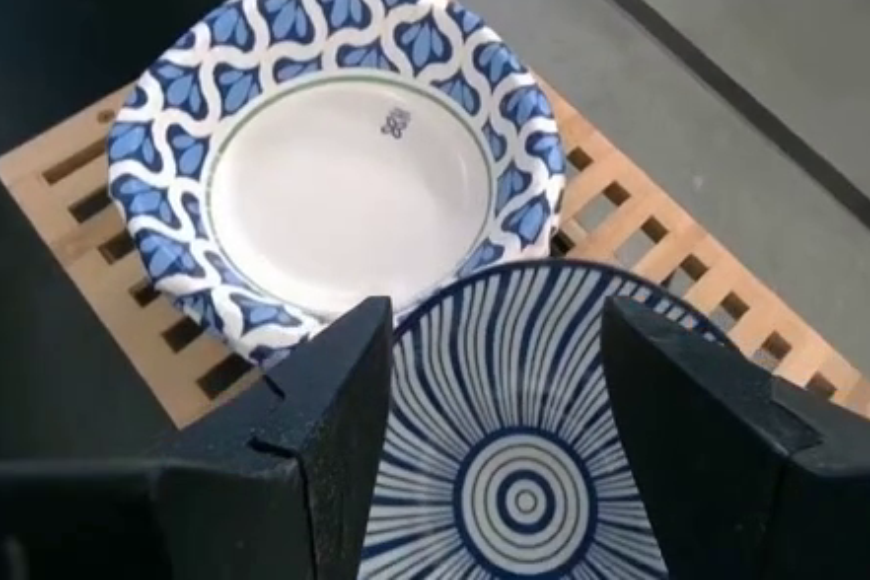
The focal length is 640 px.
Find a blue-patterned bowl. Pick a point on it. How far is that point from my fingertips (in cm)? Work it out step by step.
Where the fingertips would meet: pixel (516, 331), depth: about 10.9 cm
Blue-patterned bowl: pixel (340, 162), depth: about 32.1 cm
Ahead = object depth - fingertip depth = 32.1 - 10.9 = 21.2 cm
Right of the fingertips: about -6.7 cm
Down from the fingertips: about -4.8 cm
Total distance = sqrt(ahead^2 + right^2 + down^2) = sqrt(21.2^2 + (-6.7)^2 + (-4.8)^2) = 22.7 cm
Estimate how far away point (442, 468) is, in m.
0.189
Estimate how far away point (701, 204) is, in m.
1.546
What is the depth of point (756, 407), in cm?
6.8
